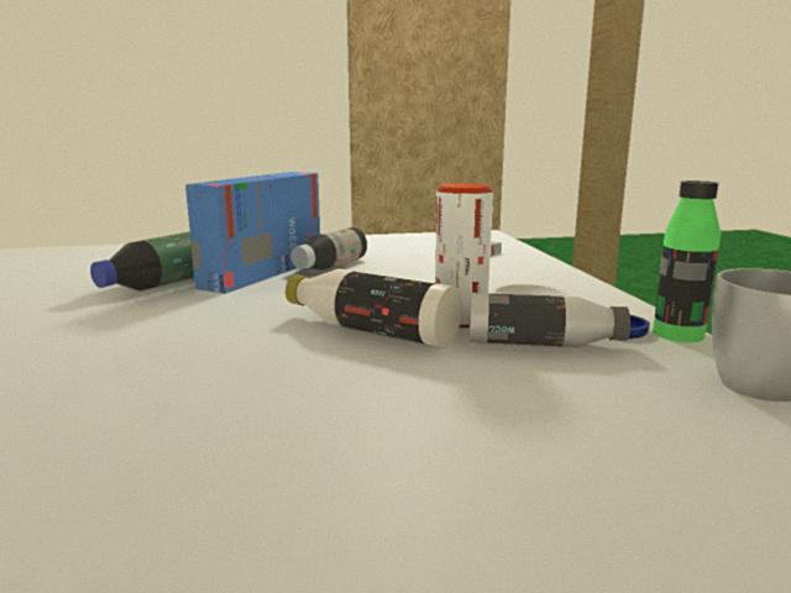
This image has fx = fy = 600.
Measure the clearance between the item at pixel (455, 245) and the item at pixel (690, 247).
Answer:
15.5 cm
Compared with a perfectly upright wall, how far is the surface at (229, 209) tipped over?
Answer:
0°
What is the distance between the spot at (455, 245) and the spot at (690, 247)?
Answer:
20.3 cm
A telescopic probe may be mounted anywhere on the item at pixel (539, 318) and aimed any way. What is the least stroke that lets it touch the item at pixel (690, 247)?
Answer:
4.3 cm
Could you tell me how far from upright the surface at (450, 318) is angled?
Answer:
0°
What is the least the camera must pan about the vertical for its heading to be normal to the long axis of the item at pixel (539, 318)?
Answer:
8°
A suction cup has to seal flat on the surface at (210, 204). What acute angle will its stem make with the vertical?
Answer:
90°
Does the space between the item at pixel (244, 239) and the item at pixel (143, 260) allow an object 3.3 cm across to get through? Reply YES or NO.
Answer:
NO
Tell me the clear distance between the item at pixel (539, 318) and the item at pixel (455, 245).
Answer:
0.9 cm
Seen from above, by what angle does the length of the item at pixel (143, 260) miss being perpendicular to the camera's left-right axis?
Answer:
33°
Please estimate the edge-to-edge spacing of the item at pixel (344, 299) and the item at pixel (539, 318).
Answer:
0.8 cm
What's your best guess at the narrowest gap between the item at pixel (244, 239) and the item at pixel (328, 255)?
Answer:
0.7 cm
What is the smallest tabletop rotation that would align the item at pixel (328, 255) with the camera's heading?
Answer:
34°
